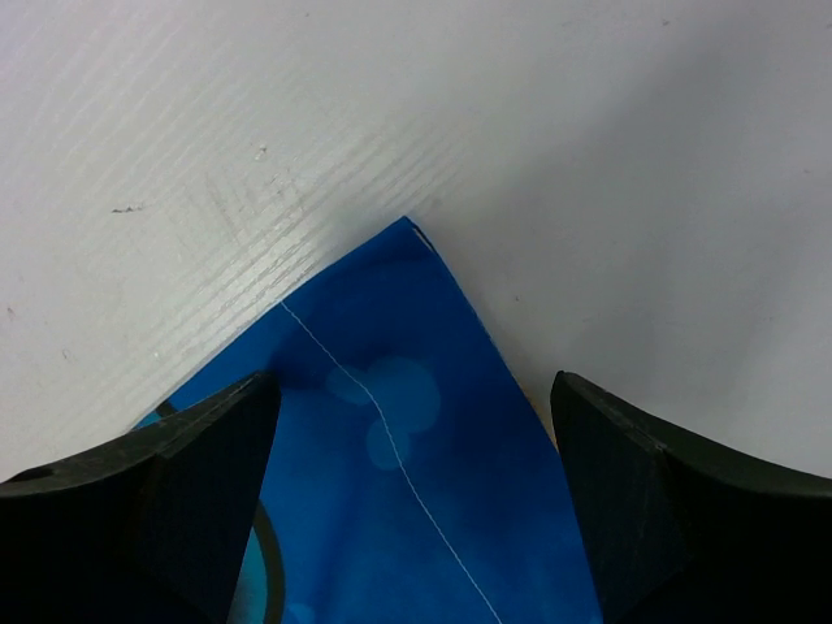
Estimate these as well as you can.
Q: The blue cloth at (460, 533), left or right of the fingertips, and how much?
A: 16 millimeters right
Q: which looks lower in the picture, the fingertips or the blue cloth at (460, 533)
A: the blue cloth at (460, 533)
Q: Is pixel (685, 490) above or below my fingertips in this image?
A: below
